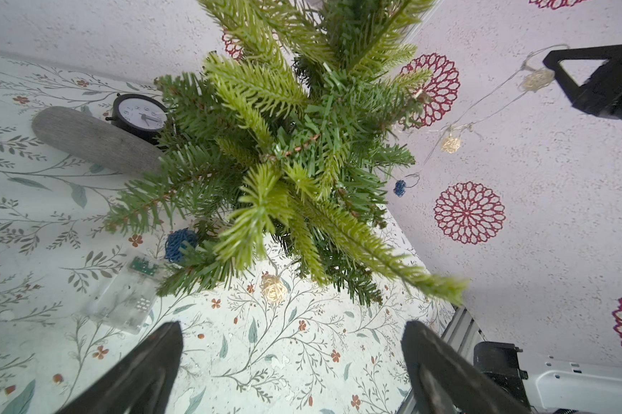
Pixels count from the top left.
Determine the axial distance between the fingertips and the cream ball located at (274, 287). 22.5 centimetres
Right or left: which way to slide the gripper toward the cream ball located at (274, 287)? left
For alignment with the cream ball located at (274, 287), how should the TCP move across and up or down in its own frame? left by 4.0 centimetres; down by 21.1 centimetres
